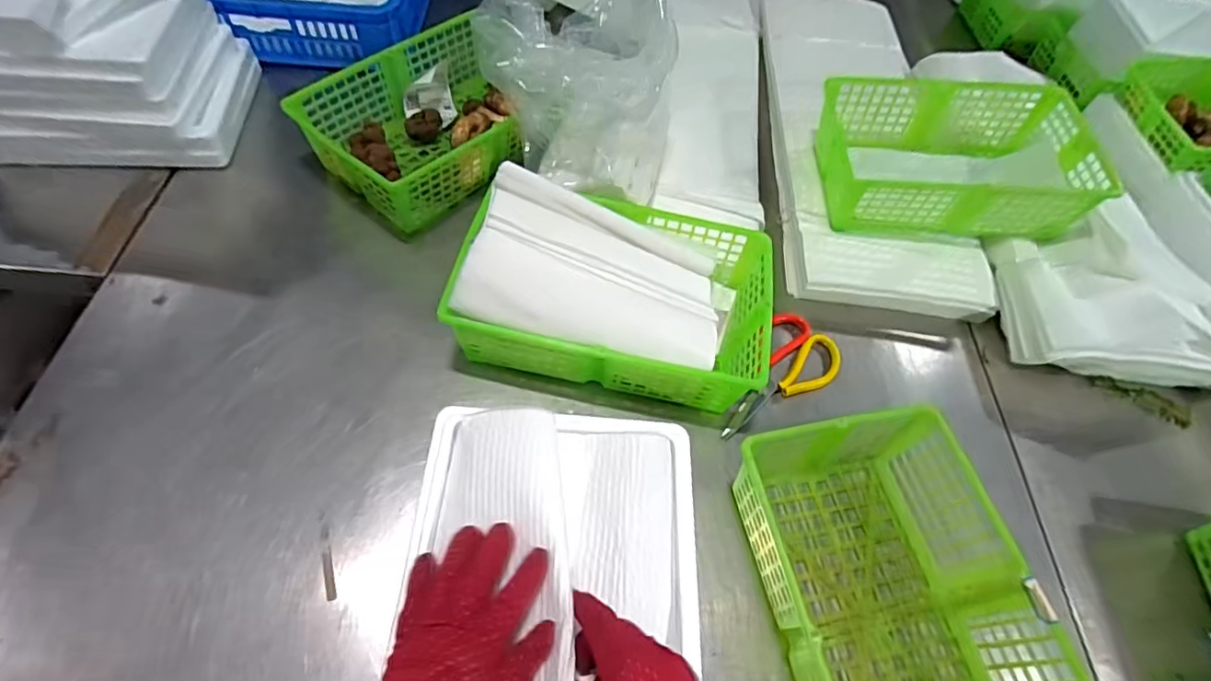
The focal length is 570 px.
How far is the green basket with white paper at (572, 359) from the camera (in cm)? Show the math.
Edges: (454, 263), (771, 331)
Actual span ≈ 37.8 cm
Span in pixels = √((771 − 454)² + (331 − 263)²) = 324 px
Distance from the camera = focal length × actual span / span in pixels = 570 × 37.8 / 324 = 66.5 cm
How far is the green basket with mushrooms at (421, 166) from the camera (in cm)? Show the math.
Edges: (280, 103), (472, 14)
Actual span ≈ 30.0 cm
Span in pixels = √((472 − 280)² + (103 − 14)²) = 212 px
Distance from the camera = focal length × actual span / span in pixels = 570 × 30.0 / 212 = 80.7 cm
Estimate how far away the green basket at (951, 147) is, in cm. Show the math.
Edges: (815, 159), (1115, 171)
Actual span ≈ 43.0 cm
Span in pixels = √((1115 − 815)² + (171 − 159)²) = 300 px
Distance from the camera = focal length × actual span / span in pixels = 570 × 43.0 / 300 = 81.7 cm
